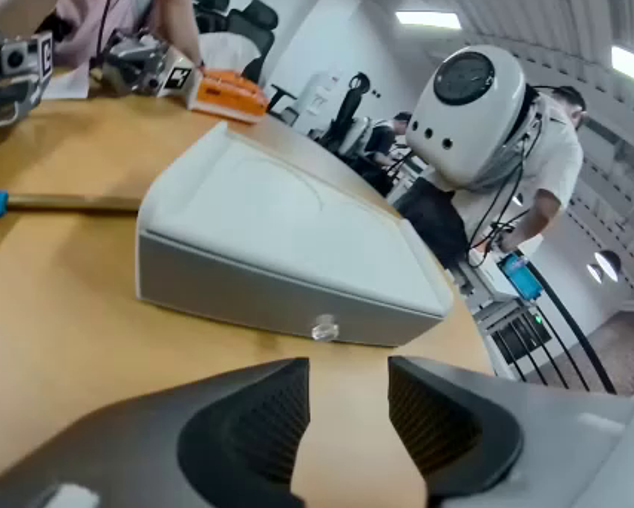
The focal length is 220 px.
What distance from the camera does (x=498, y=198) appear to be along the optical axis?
58.9 centimetres

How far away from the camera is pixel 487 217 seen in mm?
638

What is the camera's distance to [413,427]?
69mm

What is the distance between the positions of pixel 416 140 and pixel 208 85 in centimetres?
57.3

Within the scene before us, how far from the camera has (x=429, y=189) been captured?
28.93 inches

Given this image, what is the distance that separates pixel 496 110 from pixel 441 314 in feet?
1.931

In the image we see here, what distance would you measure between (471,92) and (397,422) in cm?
70.5

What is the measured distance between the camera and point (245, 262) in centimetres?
11.6

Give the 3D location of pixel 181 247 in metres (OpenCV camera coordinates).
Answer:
(-0.067, -0.003, 0.104)

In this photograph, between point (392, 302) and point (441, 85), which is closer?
point (392, 302)

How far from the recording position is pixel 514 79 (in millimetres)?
349

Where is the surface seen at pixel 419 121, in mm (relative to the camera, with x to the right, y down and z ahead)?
(300, -403, 569)

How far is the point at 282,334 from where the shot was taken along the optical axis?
17.5cm

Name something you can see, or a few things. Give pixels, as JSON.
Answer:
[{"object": "box", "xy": [281, 242]}]

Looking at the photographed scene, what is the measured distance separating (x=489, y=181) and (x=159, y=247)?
0.819m

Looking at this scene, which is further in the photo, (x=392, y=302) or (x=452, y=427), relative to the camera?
(x=392, y=302)

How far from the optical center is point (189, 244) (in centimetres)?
10.4
